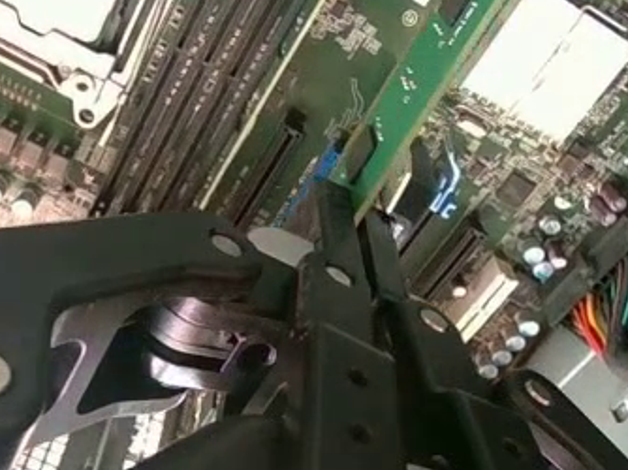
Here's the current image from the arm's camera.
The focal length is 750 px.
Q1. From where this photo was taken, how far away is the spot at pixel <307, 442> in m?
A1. ~0.080 meters

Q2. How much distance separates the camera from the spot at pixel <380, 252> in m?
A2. ~0.149 meters

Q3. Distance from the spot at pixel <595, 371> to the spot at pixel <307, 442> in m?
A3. ~0.238 meters

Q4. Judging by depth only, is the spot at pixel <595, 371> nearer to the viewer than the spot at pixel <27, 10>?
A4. no

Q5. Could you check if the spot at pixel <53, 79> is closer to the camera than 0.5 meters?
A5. yes

